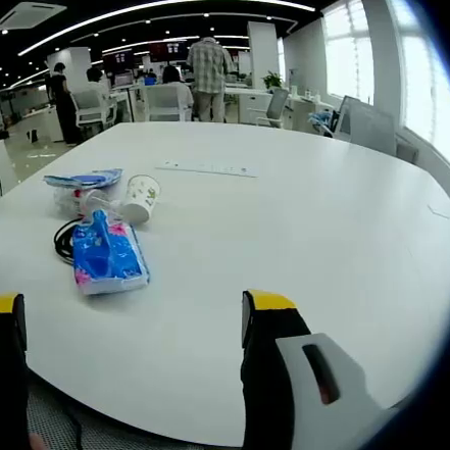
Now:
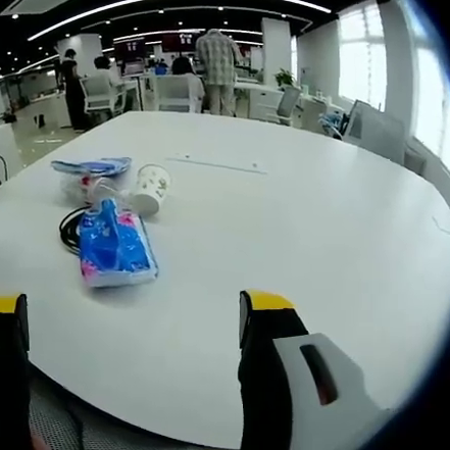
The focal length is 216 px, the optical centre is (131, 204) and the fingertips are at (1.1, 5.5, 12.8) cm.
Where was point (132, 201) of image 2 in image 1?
[122, 211]
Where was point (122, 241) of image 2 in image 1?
[114, 249]
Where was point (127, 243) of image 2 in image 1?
[118, 251]
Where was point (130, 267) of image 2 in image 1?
[121, 274]
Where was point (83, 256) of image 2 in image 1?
[76, 265]
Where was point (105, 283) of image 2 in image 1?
[98, 290]
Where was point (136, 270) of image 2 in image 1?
[128, 277]
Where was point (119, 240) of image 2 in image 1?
[111, 248]
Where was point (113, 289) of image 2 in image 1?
[107, 296]
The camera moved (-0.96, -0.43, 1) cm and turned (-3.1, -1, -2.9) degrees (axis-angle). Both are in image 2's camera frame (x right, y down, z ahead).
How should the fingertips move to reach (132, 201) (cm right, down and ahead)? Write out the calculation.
In image 1: (122, 211)
Lens distortion: small
With the camera's turn undone = (122, 211) rotated by (3.1, 1, 2.9) degrees = (126, 199)
Disparity in x = 126 - 132 = -6 px, too small to triangulate
Depth by eye ~ 38.4 cm
Right of the camera ~ 0.0 cm
Down from the camera ~ -0.5 cm
From the fingertips = (right, down, depth) - fingertips = (0.0, -0.5, 38.4) - (1.1, 5.5, 12.8) = (-1.1, -6.0, 25.6) cm
Between the fingers? no
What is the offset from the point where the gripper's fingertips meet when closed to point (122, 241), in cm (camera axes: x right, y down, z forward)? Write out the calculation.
In image 1: (114, 249)
Lens distortion: small
With the camera's turn undone = (114, 249) rotated by (3.1, 1, 2.9) degrees = (116, 236)
Disparity in x = 116 - 122 = -6 px, too small to triangulate
Depth by eye ~ 29.4 cm
Right of the camera = (x - centre x) * depth / focal length = (122 - 131) * 29.4 / 216 = -1.2 cm
Down from the camera = (y - centre y) * depth / focal length = (241 - 204) * 29.4 / 216 = 5.0 cm
From the fingertips = (right, down, depth) - fingertips = (-1.2, 5.0, 29.4) - (1.1, 5.5, 12.8) = (-2.3, -0.5, 16.6) cm
Between the fingers? no
